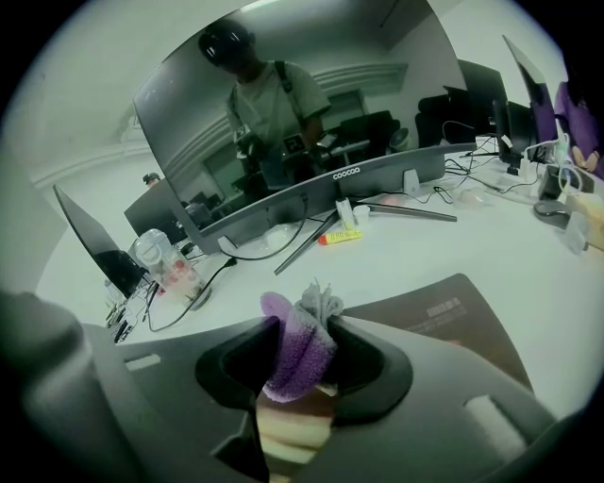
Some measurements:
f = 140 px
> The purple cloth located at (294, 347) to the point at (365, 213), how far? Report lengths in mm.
Roughly 254 mm.
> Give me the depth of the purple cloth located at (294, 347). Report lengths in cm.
Depth: 8.1 cm.
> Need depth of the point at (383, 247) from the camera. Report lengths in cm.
It's roughly 20.1 cm from the lens.
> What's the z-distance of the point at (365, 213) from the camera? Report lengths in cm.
Looks like 26.0 cm.
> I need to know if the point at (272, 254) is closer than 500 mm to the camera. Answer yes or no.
Yes
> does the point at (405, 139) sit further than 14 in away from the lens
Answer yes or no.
No
